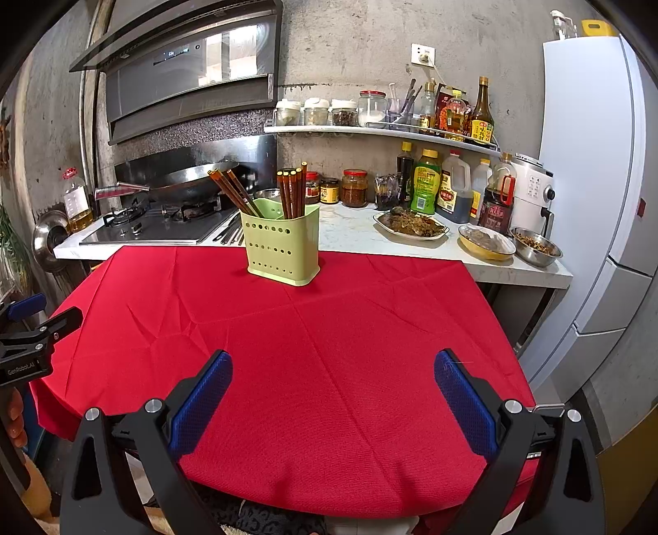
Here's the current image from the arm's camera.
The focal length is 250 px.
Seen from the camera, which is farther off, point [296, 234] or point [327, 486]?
Point [296, 234].
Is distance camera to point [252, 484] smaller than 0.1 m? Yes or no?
No.
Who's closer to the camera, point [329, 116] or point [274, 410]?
Point [274, 410].
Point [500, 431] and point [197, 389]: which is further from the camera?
Point [197, 389].
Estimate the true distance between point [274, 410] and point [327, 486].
About 0.111 m.
